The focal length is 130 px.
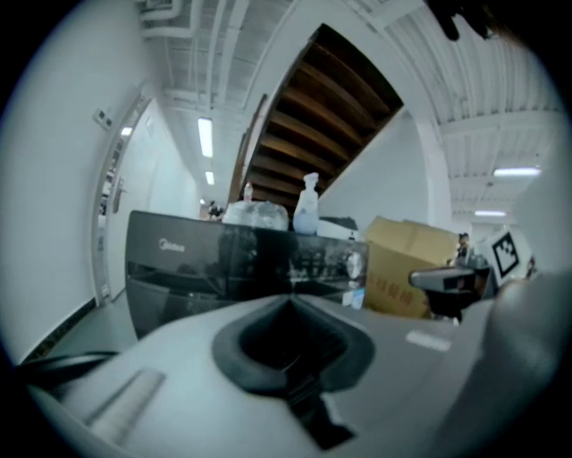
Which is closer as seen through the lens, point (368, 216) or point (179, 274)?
point (179, 274)

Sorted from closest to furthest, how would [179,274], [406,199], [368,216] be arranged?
[179,274], [406,199], [368,216]

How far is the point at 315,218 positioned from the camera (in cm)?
35.8

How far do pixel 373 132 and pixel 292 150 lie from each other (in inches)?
41.84

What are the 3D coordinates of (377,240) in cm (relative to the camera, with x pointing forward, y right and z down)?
(75.3, 57.1, 6.8)

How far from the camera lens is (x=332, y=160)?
1.712m

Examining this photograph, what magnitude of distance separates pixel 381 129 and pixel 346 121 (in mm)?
448

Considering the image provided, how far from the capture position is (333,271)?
291 mm

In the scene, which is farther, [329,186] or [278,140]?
[329,186]

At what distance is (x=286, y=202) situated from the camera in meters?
2.194

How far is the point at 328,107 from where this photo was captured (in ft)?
3.680

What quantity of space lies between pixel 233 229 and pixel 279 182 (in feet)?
5.918

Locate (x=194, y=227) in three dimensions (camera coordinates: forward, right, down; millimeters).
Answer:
(193, -150, -3)

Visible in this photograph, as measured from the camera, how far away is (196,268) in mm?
190

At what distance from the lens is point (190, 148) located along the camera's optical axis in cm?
227.2

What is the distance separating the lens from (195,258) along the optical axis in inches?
7.50

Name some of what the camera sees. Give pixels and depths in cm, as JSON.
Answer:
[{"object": "panel", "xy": [224, 255], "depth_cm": 20.7}]

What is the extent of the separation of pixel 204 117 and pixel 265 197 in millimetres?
1492
